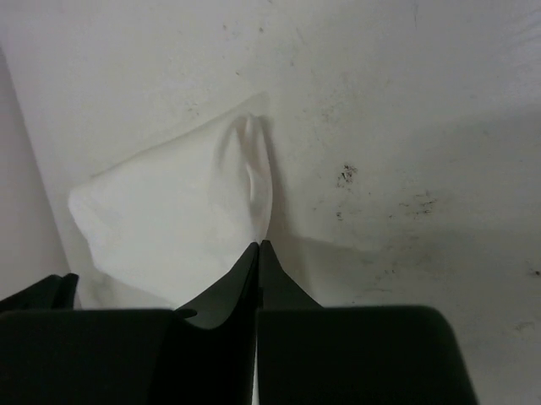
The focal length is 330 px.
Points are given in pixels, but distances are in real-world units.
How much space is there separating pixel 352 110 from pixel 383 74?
17mm

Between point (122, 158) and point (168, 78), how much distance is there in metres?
0.123

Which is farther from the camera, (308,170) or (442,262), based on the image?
(308,170)

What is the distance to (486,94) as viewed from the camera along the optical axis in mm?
93

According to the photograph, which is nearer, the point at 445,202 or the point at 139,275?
the point at 445,202

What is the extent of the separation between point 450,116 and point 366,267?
66 mm

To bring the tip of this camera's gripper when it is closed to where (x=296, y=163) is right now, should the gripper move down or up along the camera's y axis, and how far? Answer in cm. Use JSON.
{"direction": "up", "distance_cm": 3.9}

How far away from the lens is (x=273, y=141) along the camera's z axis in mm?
159

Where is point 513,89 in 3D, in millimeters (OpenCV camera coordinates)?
(65, -31, 88)

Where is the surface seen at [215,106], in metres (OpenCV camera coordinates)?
(-0.032, -0.055, 0.185)

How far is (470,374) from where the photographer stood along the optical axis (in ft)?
0.382

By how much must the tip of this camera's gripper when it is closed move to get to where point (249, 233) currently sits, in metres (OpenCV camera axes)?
(-0.007, -0.004, 0.028)

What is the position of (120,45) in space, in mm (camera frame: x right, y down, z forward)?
(-116, -123, 252)

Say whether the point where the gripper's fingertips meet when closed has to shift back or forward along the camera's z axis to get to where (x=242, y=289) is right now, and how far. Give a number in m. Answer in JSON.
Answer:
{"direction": "back", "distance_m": 0.057}

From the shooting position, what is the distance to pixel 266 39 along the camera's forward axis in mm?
146

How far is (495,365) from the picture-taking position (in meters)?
0.109

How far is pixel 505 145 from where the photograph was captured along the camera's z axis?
0.303 ft

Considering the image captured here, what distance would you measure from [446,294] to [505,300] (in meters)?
0.017

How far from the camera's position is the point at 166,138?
235 millimetres

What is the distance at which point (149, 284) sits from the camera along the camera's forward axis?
0.299 meters

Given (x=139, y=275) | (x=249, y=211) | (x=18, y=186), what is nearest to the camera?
(x=249, y=211)

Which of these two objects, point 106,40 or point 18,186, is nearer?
point 106,40

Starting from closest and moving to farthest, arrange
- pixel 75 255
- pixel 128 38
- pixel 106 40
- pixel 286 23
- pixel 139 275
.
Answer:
pixel 286 23
pixel 128 38
pixel 106 40
pixel 139 275
pixel 75 255

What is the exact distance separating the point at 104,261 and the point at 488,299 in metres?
0.347

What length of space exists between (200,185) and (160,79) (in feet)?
0.263

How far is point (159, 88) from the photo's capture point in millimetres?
225

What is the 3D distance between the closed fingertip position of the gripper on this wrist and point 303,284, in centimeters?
3.5
